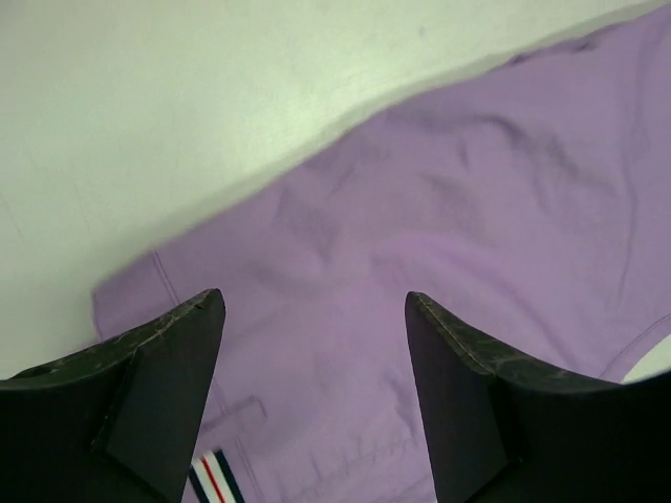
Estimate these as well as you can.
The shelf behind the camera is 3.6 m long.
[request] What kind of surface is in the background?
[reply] It is a plain, pale, whitish surface.
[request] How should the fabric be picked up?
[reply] Pinch an edge or fold gently.
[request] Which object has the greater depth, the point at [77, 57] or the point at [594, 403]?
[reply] The point at [77, 57].
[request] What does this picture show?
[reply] A purple piece of fabric, possibly a garment, lies on a pale surface, with two dark gripper fingers at the bottom of the view.
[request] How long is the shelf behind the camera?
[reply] 3.6 m
